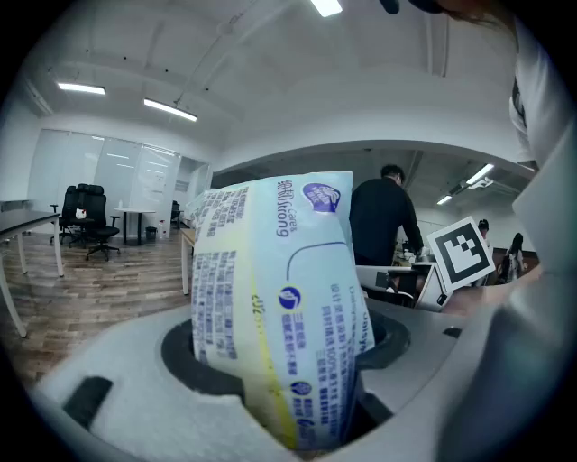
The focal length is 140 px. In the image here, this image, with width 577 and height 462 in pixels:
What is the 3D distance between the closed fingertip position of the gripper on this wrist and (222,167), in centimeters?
432.6

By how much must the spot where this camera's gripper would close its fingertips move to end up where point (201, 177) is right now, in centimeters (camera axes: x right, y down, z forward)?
(-290.4, -181.1, 379.2)

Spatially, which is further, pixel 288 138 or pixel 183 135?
pixel 183 135

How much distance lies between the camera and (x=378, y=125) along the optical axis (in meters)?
1.239

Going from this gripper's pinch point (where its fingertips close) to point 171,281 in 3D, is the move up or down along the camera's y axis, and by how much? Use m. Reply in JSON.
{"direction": "down", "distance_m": 0.621}

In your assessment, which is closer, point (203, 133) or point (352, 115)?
point (352, 115)

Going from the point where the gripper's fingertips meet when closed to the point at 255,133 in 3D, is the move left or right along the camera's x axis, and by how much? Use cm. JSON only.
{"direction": "left", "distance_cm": 75.9}

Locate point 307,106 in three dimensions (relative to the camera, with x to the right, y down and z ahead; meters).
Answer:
(0.325, -2.115, 1.851)

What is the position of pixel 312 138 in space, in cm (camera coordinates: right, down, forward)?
(35.1, -137.2, 179.6)

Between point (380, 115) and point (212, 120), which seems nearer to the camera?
point (380, 115)

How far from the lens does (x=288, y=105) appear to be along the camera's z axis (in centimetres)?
211.9

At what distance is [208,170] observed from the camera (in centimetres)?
364.5

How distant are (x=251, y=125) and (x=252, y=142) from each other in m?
0.568

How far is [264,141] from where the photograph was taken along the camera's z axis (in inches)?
96.50

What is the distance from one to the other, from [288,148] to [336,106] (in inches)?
39.10

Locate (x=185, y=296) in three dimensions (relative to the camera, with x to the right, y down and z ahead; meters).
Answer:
(-1.181, 0.756, 1.243)

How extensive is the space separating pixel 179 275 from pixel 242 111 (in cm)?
410.6

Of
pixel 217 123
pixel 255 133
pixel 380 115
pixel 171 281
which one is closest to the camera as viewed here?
pixel 380 115

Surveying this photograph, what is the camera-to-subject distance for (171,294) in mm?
1168

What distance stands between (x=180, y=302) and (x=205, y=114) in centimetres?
434.2

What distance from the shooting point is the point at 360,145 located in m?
1.476

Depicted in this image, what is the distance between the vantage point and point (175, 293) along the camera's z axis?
3.977 feet

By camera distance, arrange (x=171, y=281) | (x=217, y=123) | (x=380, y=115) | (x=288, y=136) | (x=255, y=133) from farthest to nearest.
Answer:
(x=217, y=123)
(x=255, y=133)
(x=288, y=136)
(x=171, y=281)
(x=380, y=115)

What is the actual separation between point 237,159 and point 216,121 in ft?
5.204

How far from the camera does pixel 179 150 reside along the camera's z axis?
2863mm

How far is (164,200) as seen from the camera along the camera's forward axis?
2867 millimetres

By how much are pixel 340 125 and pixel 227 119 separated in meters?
3.265
